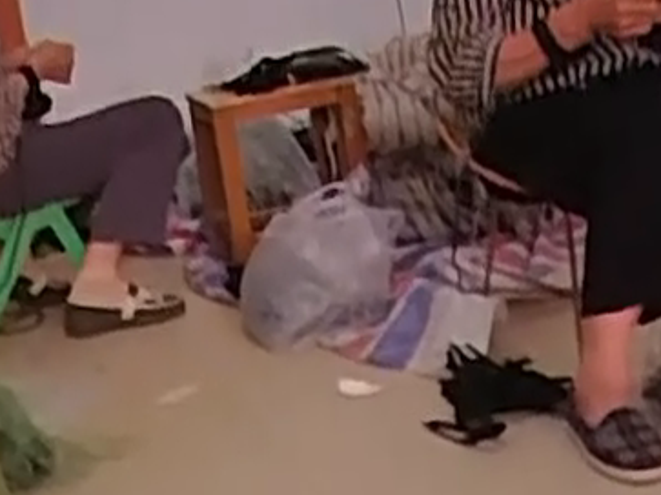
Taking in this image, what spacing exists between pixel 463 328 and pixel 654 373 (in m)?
0.387

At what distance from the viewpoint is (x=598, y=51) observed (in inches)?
70.46

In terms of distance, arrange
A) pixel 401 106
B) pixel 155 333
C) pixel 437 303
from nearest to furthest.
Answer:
pixel 437 303, pixel 155 333, pixel 401 106

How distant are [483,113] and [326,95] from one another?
0.757 m

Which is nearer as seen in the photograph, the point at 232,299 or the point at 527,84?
the point at 527,84

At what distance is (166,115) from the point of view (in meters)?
2.807

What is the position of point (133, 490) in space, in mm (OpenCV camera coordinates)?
(-264, 327, 1796)

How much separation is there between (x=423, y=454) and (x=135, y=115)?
47.60 inches

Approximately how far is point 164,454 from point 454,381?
1.474 feet

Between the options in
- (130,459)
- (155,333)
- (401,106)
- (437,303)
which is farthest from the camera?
(401,106)

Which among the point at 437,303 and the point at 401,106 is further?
the point at 401,106

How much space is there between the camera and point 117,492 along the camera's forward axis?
1785mm

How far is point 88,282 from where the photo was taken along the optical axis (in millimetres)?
2672

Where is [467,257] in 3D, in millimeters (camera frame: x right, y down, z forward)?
(265, 20, 2543)

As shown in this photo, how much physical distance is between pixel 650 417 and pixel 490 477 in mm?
230

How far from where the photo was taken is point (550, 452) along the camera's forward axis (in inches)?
67.60

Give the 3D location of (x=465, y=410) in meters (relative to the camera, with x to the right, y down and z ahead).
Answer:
(0.203, 0.245, 1.970)

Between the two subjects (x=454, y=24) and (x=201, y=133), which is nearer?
(x=454, y=24)

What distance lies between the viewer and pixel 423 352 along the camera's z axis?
2.119 metres

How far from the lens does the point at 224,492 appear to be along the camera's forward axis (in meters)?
1.774

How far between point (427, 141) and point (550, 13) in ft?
3.052

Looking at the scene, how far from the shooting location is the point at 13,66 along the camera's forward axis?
102.34 inches

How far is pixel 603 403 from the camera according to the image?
1723 millimetres
